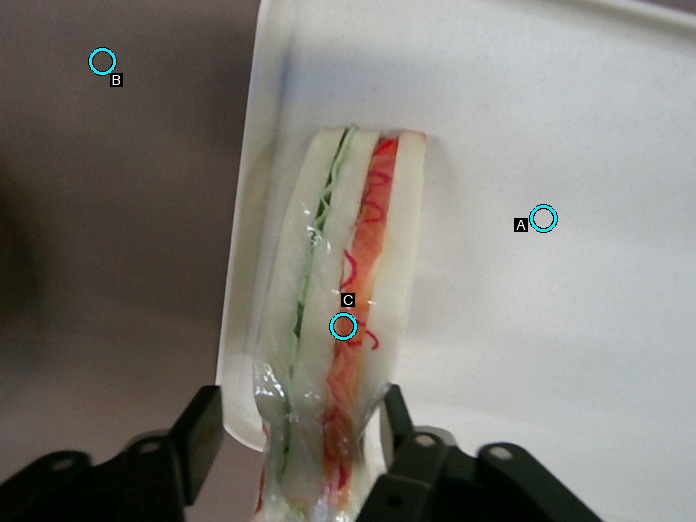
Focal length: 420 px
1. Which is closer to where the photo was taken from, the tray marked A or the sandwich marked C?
sandwich
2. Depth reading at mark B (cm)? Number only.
18.5
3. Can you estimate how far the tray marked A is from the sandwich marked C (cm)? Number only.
10.3
